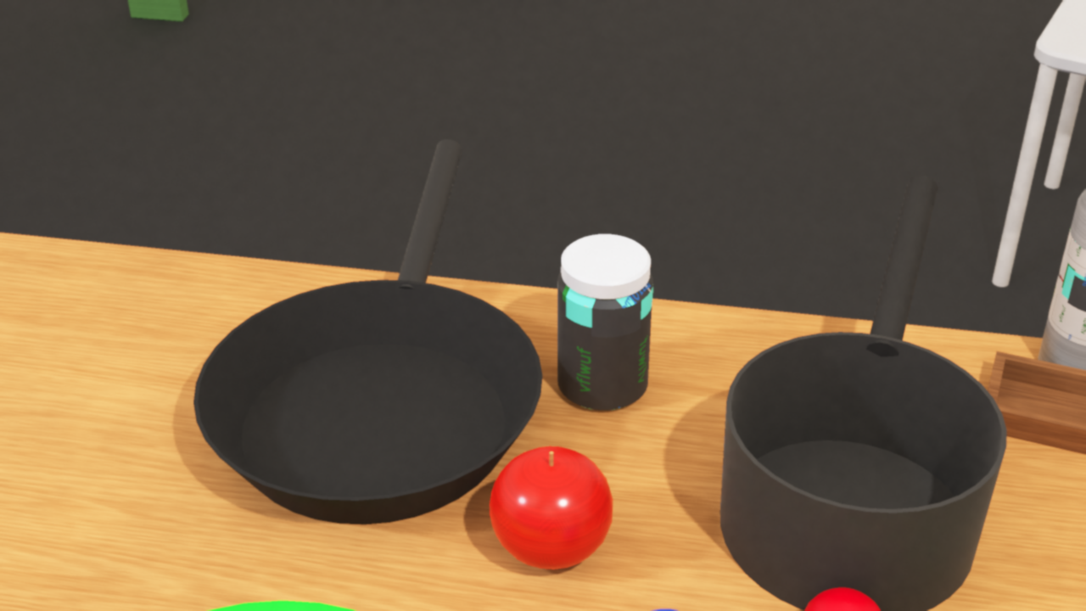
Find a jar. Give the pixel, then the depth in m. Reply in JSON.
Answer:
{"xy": [604, 322], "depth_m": 0.980}

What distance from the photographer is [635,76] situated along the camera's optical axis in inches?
126.38

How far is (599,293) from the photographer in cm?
96.9

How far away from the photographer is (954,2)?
138.67 inches

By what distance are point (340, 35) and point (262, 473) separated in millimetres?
2542

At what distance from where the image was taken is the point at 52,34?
3399 millimetres

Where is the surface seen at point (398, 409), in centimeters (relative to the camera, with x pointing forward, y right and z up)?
(103.1, -10.4, -7.5)

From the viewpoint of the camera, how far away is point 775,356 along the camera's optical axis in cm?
94.3

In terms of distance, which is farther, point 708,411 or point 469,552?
point 708,411

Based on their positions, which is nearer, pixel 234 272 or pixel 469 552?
pixel 469 552

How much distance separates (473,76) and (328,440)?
2.292 m

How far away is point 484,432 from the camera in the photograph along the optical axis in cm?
101.0

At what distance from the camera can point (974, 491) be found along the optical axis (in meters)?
0.830

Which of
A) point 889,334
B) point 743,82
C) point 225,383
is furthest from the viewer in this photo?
point 743,82

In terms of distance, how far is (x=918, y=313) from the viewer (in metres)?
2.489

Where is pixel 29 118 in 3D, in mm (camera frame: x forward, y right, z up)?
(3068, -1099, 400)

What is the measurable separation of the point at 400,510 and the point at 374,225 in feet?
6.015

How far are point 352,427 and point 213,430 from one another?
0.099 metres
